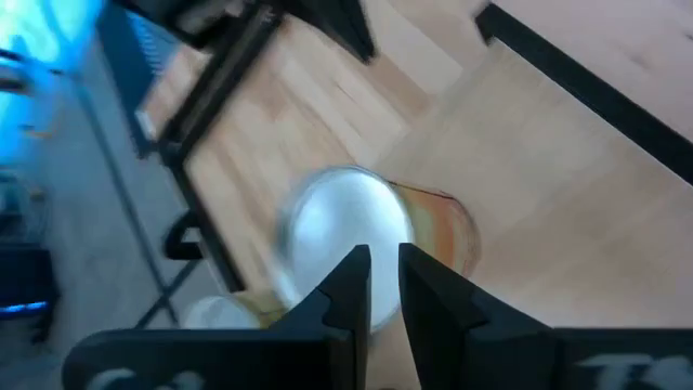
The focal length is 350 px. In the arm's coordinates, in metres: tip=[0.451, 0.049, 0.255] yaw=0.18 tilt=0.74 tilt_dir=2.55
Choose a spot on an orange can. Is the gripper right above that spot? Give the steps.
Orange can: pixel (357, 234)
Going straight down, the gripper lands at: (474, 253)
Error right in the image ≈ -0.018 m
Error up in the image ≈ 0.008 m
Image right, in the arm's axes = (cos(yaw), sin(yaw)) = (cos(0.18), sin(0.18)) = (0.984, 0.179)
Image up, in the arm's axes = (-sin(yaw), cos(yaw)) = (-0.179, 0.984)
Move = error right * image right + error up * image up = -0.018 * (0.984, 0.179) + 0.008 * (-0.179, 0.984) = (-0.019, 0.005) m
Goal = tip + move = (0.451, 0.049) + (-0.019, 0.005) = (0.432, 0.054) m
Distance to move = sqrt((-0.019)^2 + 0.005^2) = 0.01965 m
Lined up (within 0.02 m)? 0.01965 < 0.02, so yes
